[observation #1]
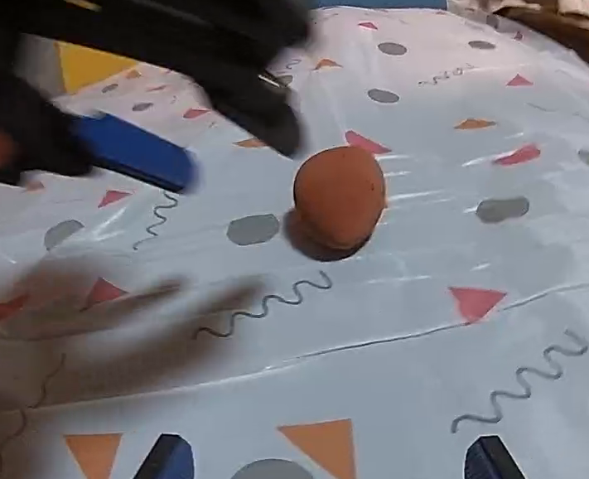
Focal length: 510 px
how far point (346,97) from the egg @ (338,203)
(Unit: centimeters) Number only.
20.5
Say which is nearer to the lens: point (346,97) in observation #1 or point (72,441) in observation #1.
point (72,441) in observation #1
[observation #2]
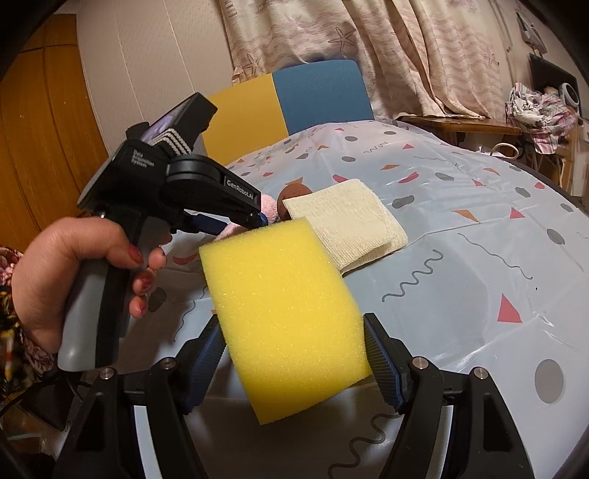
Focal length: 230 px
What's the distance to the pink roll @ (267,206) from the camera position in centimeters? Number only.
25.4
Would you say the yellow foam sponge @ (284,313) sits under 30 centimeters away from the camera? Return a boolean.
True
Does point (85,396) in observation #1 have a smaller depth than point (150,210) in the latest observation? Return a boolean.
False
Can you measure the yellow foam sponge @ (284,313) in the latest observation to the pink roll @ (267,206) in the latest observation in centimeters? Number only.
17.2
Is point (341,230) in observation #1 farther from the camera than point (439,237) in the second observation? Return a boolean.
True
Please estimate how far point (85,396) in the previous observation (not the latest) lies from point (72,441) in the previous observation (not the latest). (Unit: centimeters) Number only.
2.4
